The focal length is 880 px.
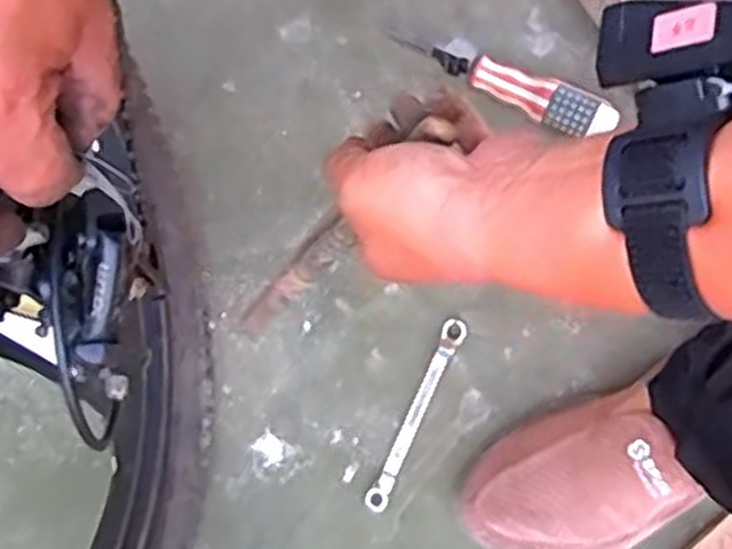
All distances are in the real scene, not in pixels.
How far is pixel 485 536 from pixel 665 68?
0.359 meters

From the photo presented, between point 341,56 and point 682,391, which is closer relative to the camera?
point 682,391

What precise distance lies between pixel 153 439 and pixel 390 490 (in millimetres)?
163

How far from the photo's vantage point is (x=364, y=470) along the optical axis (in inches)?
23.71

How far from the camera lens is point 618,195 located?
288mm

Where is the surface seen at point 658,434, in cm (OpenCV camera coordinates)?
(17.5, 9.5, 52.6)

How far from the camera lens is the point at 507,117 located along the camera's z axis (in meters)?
0.666

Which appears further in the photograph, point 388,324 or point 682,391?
point 388,324

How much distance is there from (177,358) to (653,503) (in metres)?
0.317

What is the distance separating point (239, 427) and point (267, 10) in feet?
1.044

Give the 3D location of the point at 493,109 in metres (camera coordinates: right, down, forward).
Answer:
(0.097, -0.125, 0.668)

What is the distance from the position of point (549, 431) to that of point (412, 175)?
277 millimetres

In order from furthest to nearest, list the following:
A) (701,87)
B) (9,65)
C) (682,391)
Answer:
1. (682,391)
2. (701,87)
3. (9,65)

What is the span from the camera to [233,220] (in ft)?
2.122

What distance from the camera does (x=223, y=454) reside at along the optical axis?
0.604m

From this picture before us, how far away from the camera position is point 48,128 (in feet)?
0.896

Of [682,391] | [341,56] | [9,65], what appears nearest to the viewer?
[9,65]

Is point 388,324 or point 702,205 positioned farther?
point 388,324

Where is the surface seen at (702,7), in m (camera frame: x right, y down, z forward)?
(0.108, -0.086, 0.282)

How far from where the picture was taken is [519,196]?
0.322 metres

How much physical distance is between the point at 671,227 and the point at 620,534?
340mm

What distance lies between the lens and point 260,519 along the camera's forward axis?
1.965 feet

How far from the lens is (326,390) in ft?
2.020
